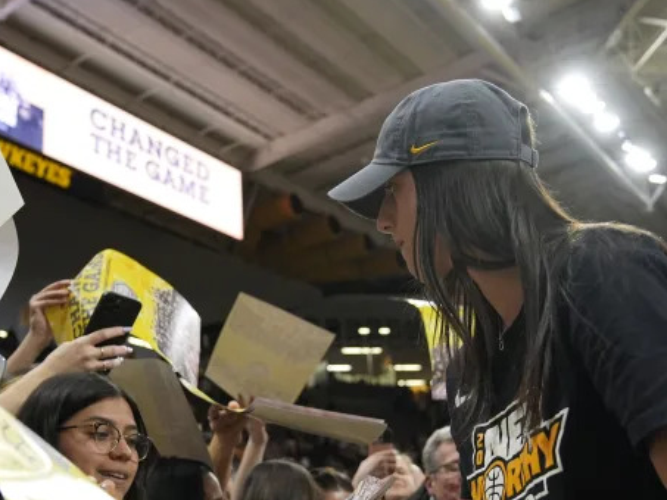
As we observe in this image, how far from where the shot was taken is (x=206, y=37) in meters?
7.75

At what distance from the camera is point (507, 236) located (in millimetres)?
1217

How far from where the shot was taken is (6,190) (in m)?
1.35

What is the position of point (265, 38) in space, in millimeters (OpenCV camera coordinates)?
(-530, -1658, 7796)

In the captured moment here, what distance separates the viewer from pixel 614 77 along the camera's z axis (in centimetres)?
828

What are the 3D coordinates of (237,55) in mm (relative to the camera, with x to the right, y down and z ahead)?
(-767, -1563, 7961)

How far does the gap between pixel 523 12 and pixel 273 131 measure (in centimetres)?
256

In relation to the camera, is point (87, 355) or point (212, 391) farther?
point (212, 391)

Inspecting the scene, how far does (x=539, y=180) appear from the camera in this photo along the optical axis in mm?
1307

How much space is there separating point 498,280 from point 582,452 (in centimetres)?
26

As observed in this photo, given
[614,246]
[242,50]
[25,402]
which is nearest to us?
[614,246]

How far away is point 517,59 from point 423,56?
79 cm

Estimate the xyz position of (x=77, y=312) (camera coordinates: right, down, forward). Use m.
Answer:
(-0.65, 0.16, 2.49)

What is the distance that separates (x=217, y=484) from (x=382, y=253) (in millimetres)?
8133

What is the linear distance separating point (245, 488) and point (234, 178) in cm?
474

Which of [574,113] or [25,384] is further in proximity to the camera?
[574,113]

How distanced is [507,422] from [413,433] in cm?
1074

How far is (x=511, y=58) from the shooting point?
25.4ft

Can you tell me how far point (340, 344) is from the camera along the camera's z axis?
11.8 meters

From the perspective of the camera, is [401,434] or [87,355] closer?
[87,355]

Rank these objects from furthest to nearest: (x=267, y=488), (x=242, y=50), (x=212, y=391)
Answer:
(x=242, y=50) → (x=212, y=391) → (x=267, y=488)

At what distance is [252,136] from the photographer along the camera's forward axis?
358 inches

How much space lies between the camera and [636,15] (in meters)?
7.54
